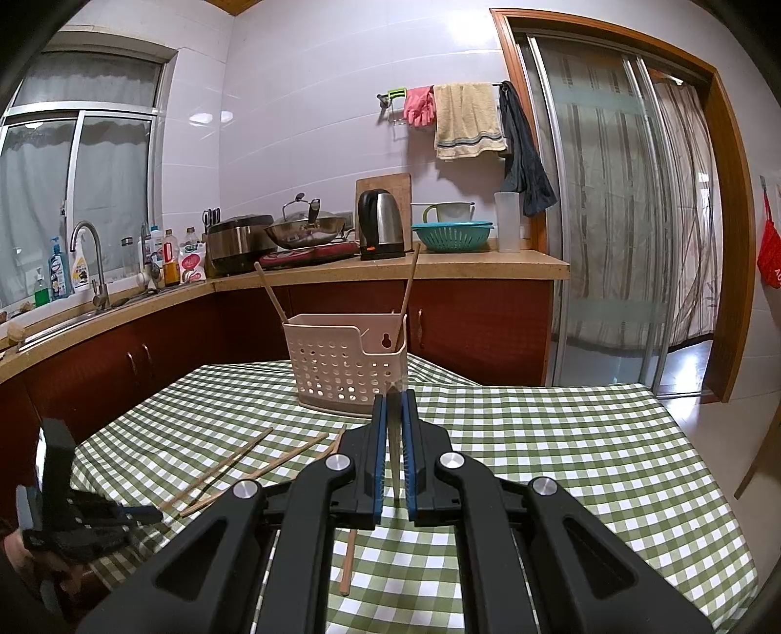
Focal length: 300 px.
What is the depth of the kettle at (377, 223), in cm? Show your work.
True size ≈ 13.7 cm
Opposite edges: (358, 225), (401, 222)
Size in pixels = √((401 − 358)² + (225 − 222)²) = 43 px
Distance from the camera = focal length × true size / size in pixels = 300 × 13.7 / 43 = 95.6 cm
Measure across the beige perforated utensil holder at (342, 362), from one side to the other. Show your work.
True size ≈ 15.4 cm
Opposite edges: (344, 314), (345, 412)
Size in pixels = √((345 − 344)² + (412 − 314)²) = 98 px
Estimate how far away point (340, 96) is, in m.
1.137
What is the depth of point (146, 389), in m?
0.683
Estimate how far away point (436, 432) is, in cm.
9.2
